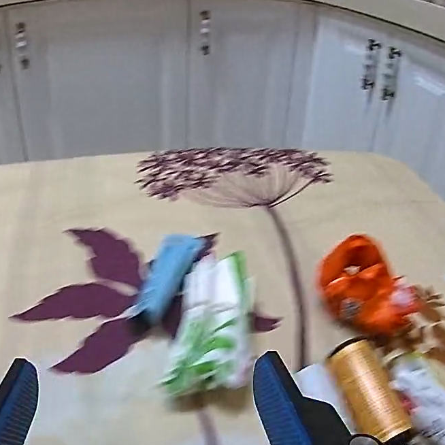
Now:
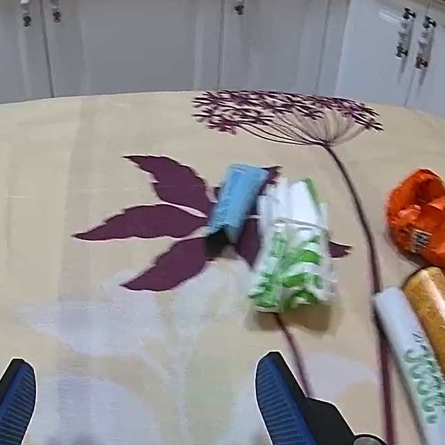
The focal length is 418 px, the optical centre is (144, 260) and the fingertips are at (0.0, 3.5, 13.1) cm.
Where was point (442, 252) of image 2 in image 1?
[373, 321]
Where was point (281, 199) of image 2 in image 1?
[202, 280]
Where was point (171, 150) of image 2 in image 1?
[110, 221]
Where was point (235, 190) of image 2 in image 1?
[165, 266]
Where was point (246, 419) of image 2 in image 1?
out of view
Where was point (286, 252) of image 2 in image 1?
[201, 337]
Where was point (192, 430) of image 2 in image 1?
out of view
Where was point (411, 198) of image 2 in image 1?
[342, 267]
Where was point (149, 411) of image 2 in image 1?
out of view
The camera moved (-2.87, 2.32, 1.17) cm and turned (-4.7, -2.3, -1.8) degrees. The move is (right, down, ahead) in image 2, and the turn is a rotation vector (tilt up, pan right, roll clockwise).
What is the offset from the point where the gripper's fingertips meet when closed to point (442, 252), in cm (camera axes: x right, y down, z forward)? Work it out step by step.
In image 1: (373, 321)
Lens distortion: too large to triangulate
Depth by eye ~ 17.3 cm
Right of the camera ~ 15.1 cm
Down from the camera ~ -0.4 cm
Offset = (right, down, depth) - fingertips = (15.1, -0.4, 17.3) - (0.0, 3.5, 13.1) = (15.1, -3.9, 4.2) cm
Would the fingertips close on that exact spot? no
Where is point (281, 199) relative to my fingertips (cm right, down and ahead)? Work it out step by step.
In image 1: (202, 280)
Lens distortion: too large to triangulate
Depth by eye ~ 19.3 cm
Right of the camera ~ 6.6 cm
Down from the camera ~ -3.0 cm
Offset = (right, down, depth) - fingertips = (6.6, -3.0, 19.3) - (0.0, 3.5, 13.1) = (6.6, -6.5, 6.2) cm
Would the fingertips close on that exact spot? no
